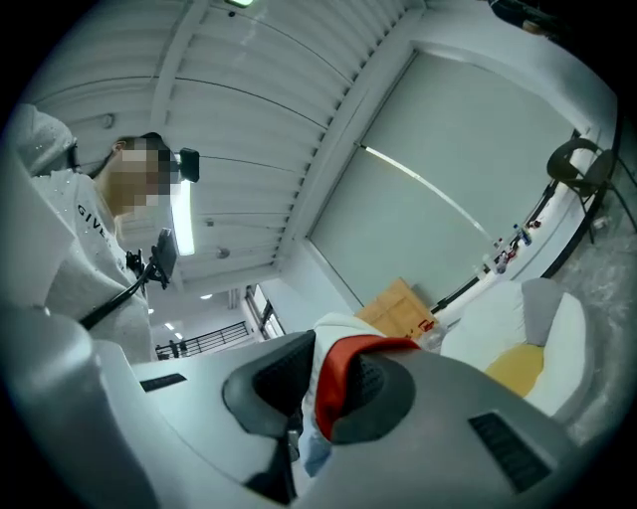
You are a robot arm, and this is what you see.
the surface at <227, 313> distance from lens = 6.69m.
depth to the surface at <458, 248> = 1.23m.
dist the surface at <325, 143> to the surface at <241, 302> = 7.82m.
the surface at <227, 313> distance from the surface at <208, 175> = 7.42m.
